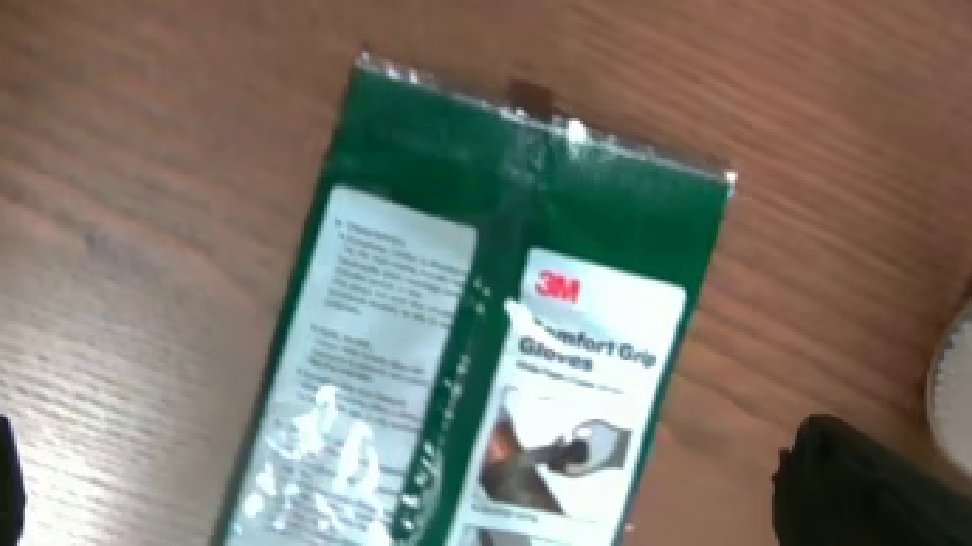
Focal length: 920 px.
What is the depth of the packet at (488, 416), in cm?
32.2
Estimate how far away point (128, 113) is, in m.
0.298
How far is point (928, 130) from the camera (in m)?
0.344
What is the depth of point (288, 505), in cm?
30.2
